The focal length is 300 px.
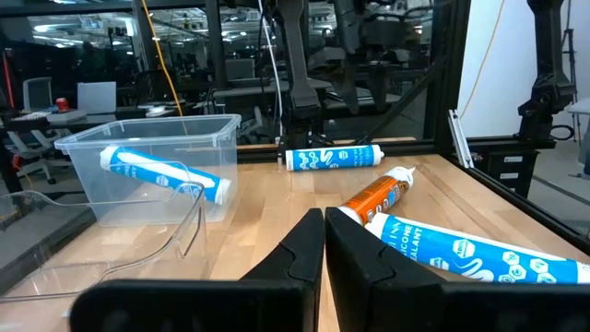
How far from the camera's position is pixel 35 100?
2.684 meters

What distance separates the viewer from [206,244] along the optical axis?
44.2 cm

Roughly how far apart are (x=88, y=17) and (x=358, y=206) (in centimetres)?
355.0

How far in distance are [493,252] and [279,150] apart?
1.795 ft

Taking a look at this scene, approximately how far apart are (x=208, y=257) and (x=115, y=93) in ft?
7.649

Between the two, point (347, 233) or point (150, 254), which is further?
point (150, 254)

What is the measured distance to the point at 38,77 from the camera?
9.498 feet

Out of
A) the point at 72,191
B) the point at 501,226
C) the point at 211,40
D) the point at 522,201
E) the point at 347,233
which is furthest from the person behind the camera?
the point at 72,191

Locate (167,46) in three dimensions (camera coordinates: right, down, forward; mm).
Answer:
(-1310, -1232, 2974)

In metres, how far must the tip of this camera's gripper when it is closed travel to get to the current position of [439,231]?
0.308

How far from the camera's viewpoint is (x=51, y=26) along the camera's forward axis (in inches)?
112.42

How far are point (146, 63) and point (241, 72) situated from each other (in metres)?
2.088

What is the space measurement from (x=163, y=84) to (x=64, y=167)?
185.2cm

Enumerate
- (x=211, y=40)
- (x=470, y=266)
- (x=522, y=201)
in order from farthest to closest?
(x=211, y=40)
(x=522, y=201)
(x=470, y=266)

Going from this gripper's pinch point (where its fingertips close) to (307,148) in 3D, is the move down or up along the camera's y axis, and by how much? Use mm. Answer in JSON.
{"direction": "up", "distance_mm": 72}

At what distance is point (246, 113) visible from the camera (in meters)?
1.151

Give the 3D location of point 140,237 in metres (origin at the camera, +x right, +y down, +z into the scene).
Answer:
(-0.251, 0.108, 0.473)

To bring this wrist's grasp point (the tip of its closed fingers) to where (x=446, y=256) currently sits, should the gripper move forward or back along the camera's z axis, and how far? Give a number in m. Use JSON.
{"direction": "forward", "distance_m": 0.238}

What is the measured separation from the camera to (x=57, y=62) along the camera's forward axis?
9.509 ft

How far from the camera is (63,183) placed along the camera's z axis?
127.66 inches

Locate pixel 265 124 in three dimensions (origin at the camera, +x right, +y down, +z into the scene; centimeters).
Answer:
(-12.5, -16.9, 114.0)

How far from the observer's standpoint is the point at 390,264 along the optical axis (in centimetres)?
6.4

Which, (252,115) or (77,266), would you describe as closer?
(77,266)

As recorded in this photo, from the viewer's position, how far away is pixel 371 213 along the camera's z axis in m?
0.445

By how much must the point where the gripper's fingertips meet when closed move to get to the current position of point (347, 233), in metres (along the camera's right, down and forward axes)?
(0.003, -0.001, -0.028)

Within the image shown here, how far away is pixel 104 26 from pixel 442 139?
3.341 m

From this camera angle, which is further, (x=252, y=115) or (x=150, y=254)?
(x=252, y=115)
